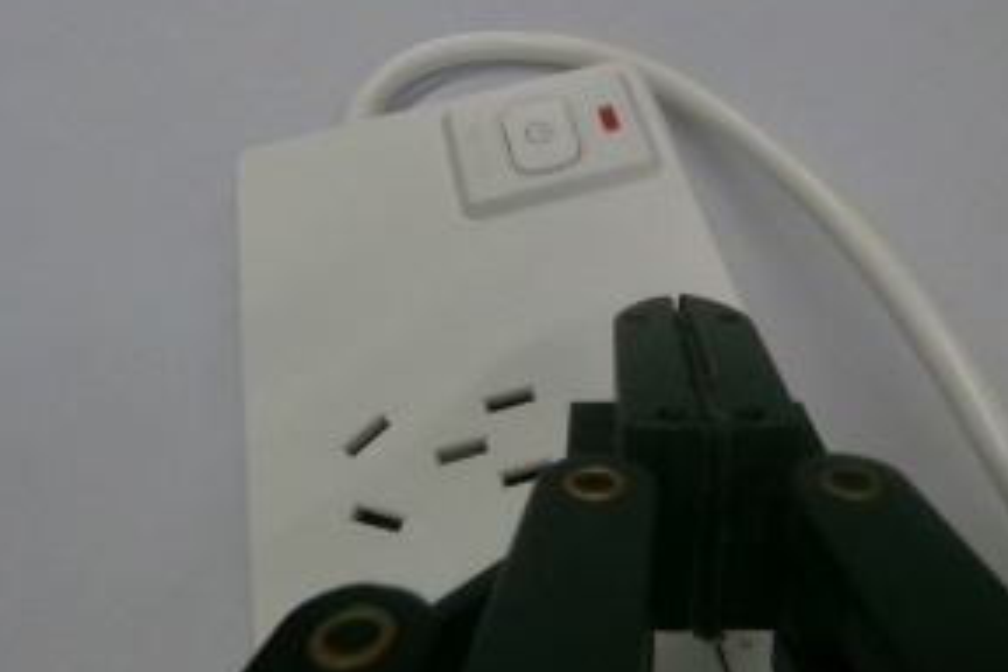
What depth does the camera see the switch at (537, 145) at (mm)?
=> 147 millimetres.
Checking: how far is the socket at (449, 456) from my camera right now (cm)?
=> 11.9 centimetres.
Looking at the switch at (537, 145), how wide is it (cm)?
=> 1.2 centimetres.
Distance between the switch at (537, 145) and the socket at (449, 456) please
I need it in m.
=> 0.063 metres.
